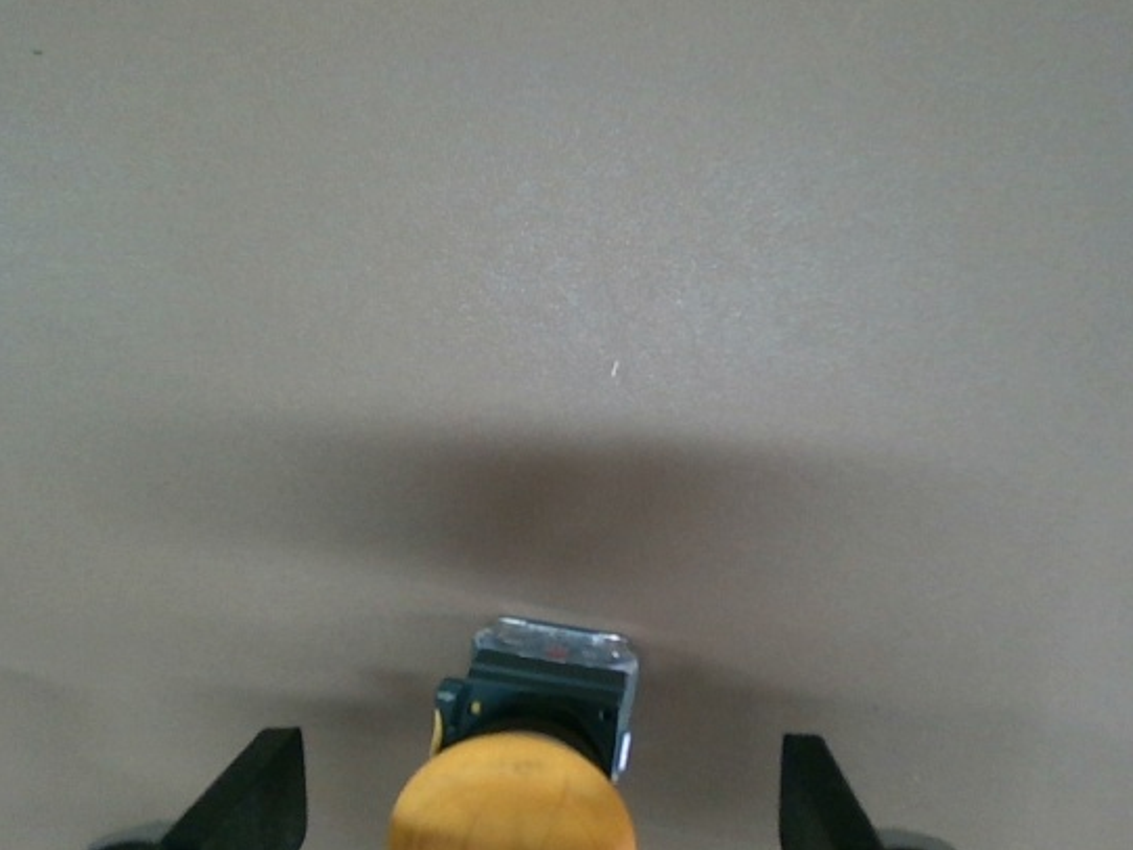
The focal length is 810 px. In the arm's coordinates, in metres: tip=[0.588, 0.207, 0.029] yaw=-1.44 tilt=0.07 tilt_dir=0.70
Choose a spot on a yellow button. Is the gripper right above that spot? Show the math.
Yellow button: pixel (514, 848)
Spot straight below the gripper: (550, 754)
Offset right in the picture ≈ -0.002 m
Offset up in the picture ≈ 0.003 m
Picture right, in the arm's axes = (cos(yaw), sin(yaw)) = (cos(-1.44), sin(-1.44)) = (0.130, -0.991)
Picture up, in the arm's axes = (-sin(yaw), cos(yaw)) = (0.991, 0.130)
Move = offset right · picture right + offset up · picture up = -0.002 · (0.130, -0.991) + 0.003 · (0.991, 0.130) = (0.003, 0.002) m
Goal = tip + move = (0.588, 0.207) + (0.003, 0.002) = (0.591, 0.209) m
Distance to move = √(0.003² + 0.002²) = 0.004 m
Lined up (within 0.02 m)? 0.004 < 0.02, so yes
